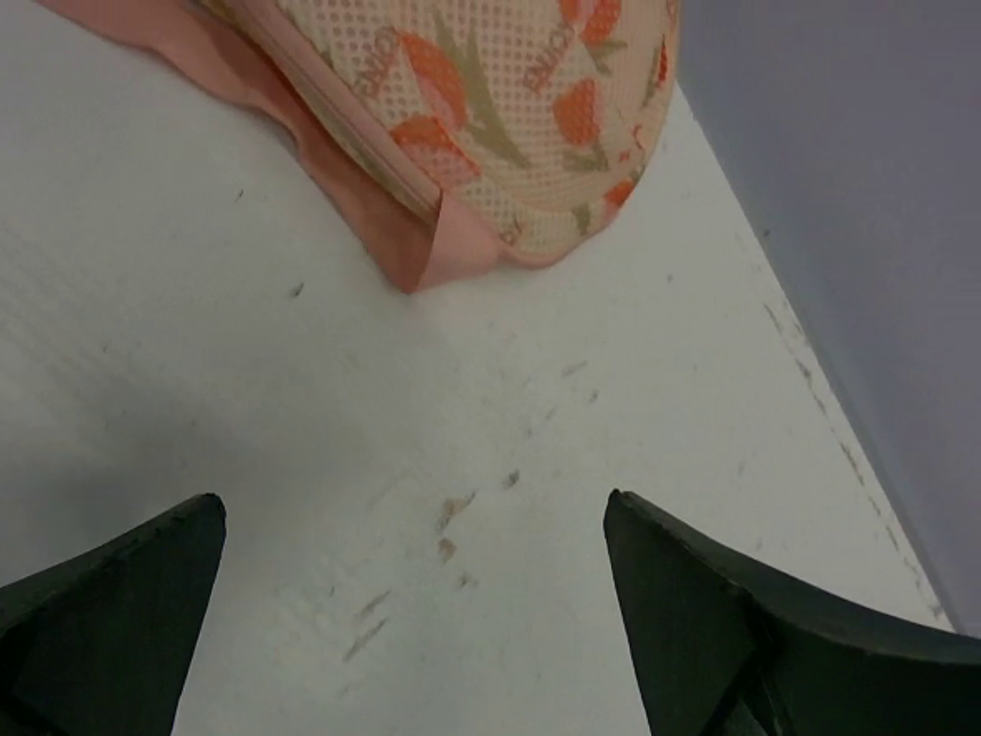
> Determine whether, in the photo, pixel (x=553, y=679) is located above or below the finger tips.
Below.
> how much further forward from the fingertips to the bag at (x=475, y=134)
11.2 cm.
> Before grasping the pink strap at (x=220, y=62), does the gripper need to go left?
Yes.
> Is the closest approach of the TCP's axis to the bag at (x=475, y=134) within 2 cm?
No.
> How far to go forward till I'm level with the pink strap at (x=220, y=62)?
12.2 cm.
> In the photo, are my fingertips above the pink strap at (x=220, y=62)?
No.
